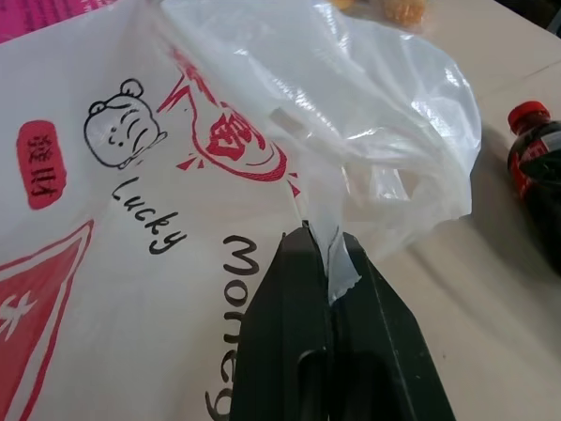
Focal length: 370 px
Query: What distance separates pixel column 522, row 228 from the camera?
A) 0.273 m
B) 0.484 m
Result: A
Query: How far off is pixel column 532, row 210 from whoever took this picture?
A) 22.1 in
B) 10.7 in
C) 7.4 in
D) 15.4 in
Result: B
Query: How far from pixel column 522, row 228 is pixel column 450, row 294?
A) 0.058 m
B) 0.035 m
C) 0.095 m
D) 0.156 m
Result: C
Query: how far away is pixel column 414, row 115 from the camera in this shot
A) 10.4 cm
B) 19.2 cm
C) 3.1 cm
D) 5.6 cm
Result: A
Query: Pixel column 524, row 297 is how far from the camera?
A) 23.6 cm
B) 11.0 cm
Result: A
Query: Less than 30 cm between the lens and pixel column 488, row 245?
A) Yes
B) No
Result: A
